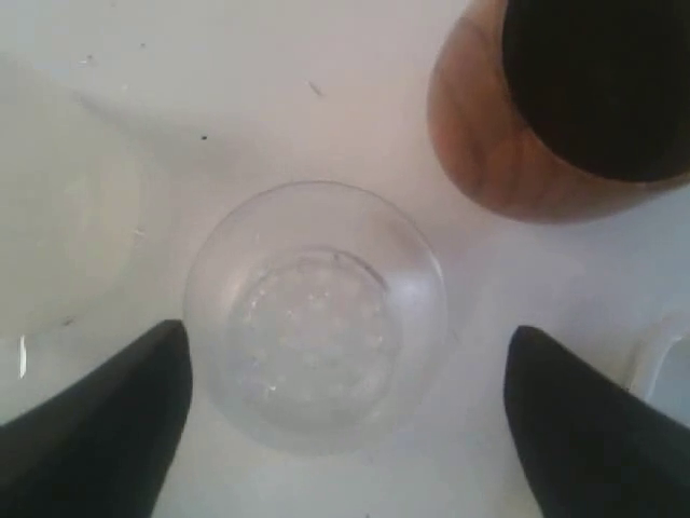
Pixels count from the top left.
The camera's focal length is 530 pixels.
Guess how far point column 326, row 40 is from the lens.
Point column 326, row 40 sits about 19.8 cm away.
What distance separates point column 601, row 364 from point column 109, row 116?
Around 19.7 cm.
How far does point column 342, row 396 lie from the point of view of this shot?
I'd estimate 18.7 cm.
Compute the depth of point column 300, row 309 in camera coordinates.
It's 18.7 cm away.
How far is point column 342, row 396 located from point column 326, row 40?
Close to 12.9 cm.
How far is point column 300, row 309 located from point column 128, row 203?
Looks like 7.3 cm.
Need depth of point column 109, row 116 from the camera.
Somewhere near 19.5 cm.
